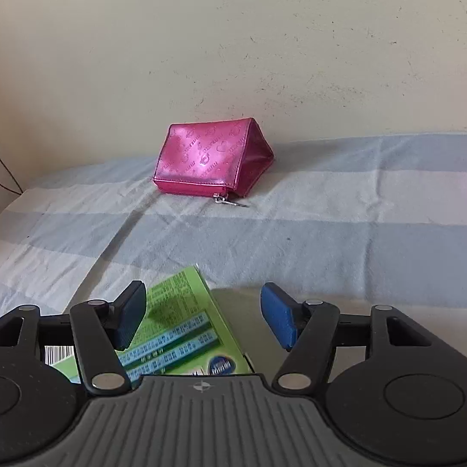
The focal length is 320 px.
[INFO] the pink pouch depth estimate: 26.7cm.
